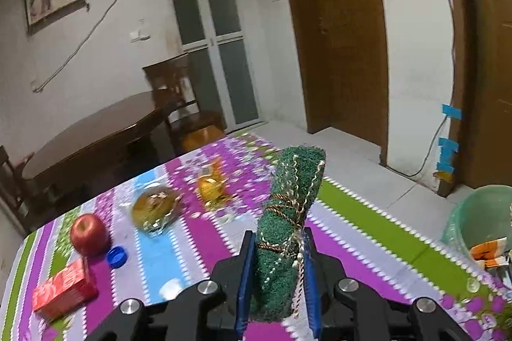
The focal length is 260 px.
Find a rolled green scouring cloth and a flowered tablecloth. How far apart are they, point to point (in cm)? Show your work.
Rolled green scouring cloth: pixel (287, 231), depth ≈ 12.5 cm
Flowered tablecloth: pixel (177, 256), depth ≈ 34.2 cm
Gap across the image ≈ 17.7 cm
Depth gap = 34.2 - 12.5 = 21.7 cm
Total distance = √(gap across the image² + depth gap²) = √(17.7² + 21.7²) = 28.0 cm
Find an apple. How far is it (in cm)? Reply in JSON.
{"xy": [88, 233], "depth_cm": 33.7}
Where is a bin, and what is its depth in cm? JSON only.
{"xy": [481, 210], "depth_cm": 37.3}
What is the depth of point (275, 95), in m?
2.662
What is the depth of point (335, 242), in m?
0.316
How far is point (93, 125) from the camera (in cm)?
129.4
